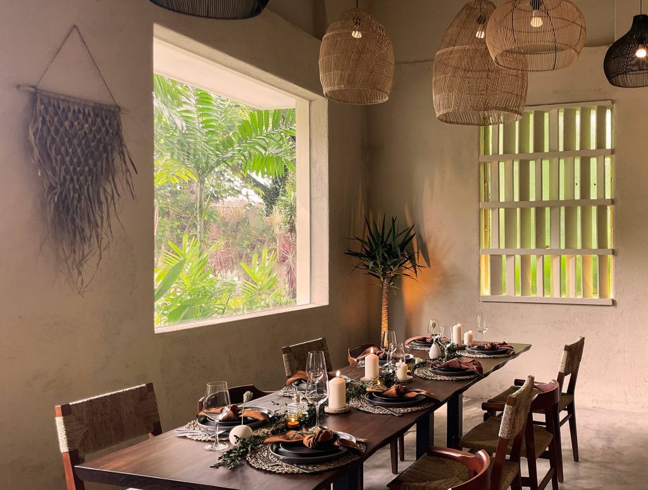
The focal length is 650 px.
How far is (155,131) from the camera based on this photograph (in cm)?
747

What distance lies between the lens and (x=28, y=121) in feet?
10.2

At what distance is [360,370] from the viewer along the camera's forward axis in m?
3.66

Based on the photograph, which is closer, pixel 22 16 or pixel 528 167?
pixel 22 16

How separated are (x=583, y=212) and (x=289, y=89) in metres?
2.95

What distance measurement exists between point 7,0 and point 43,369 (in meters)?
1.75

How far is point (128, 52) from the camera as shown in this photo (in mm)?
3701

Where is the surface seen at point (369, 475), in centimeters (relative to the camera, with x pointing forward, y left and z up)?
(412, -29, -147)

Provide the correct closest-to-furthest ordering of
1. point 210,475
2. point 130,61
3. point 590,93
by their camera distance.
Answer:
point 210,475 < point 130,61 < point 590,93

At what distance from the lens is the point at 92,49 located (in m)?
3.46

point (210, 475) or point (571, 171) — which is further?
point (571, 171)

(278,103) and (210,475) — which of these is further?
(278,103)

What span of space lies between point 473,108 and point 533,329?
334 cm

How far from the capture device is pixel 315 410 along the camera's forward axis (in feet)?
8.19

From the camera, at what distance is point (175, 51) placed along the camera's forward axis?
437cm

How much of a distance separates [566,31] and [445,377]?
1814 mm

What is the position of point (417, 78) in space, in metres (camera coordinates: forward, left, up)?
(6.60, -0.95, 1.69)

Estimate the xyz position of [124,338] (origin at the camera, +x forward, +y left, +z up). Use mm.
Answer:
(3654, 1125, -528)

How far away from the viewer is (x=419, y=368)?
3719 millimetres

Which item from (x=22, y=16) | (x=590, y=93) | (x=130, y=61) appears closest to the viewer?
(x=22, y=16)

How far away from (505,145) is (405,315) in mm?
1975

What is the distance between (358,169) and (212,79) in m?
1.76

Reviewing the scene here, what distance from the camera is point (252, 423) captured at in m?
2.45
